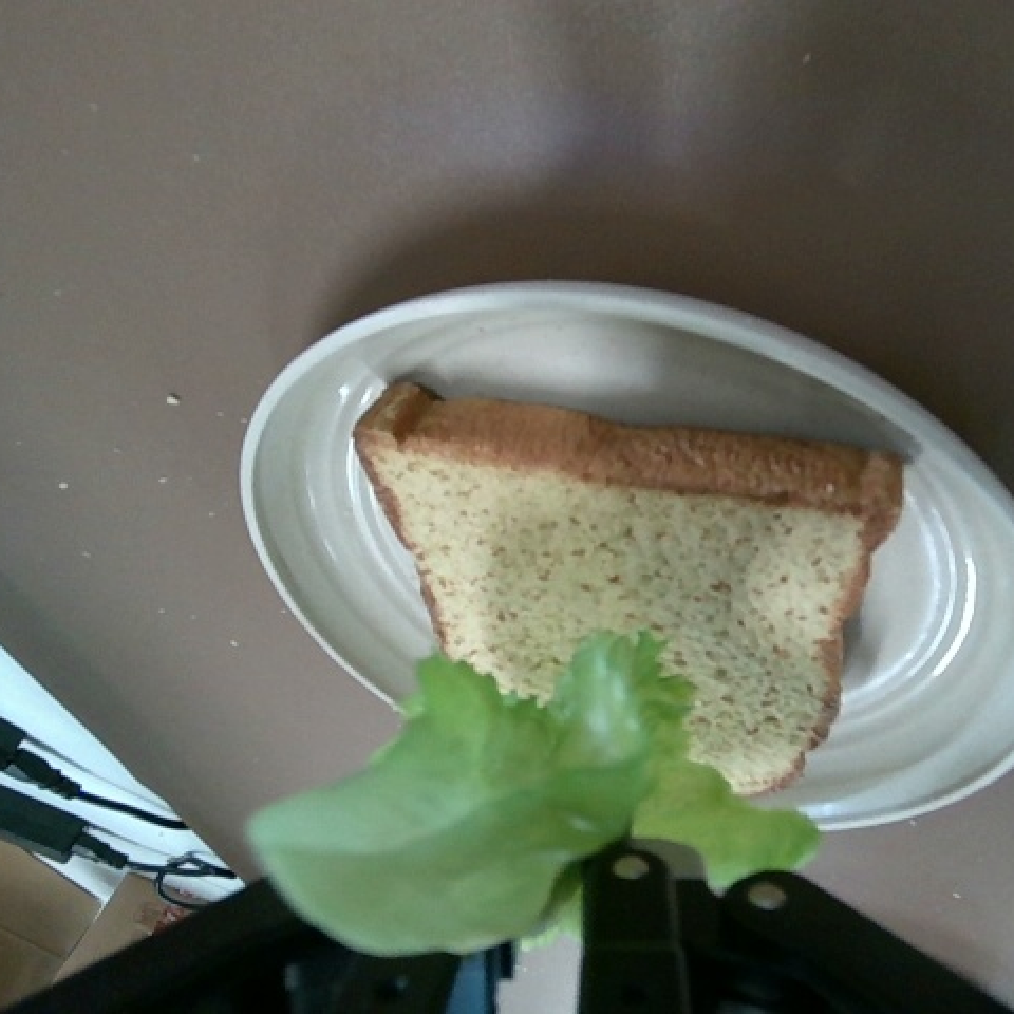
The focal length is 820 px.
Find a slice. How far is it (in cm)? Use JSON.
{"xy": [556, 527], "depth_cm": 17.7}
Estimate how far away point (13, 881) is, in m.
0.86
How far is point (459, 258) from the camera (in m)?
0.17
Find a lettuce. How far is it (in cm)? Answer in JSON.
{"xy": [448, 846], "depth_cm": 11.9}
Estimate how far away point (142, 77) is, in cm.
15.4
